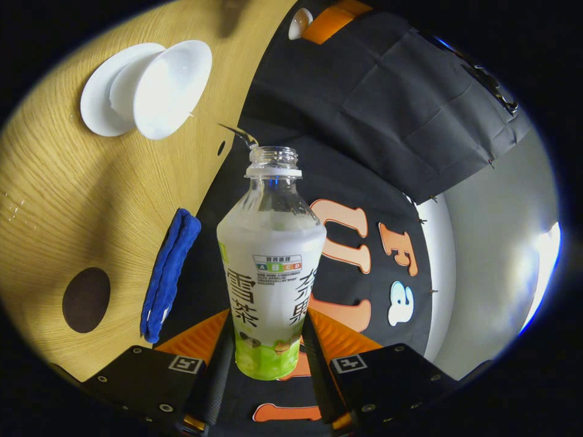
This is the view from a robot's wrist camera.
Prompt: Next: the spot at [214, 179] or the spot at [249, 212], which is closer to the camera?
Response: the spot at [249, 212]

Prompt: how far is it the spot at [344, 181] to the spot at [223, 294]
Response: about 0.730 m

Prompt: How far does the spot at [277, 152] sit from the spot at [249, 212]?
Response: about 0.033 m

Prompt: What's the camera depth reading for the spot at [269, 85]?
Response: about 0.685 m

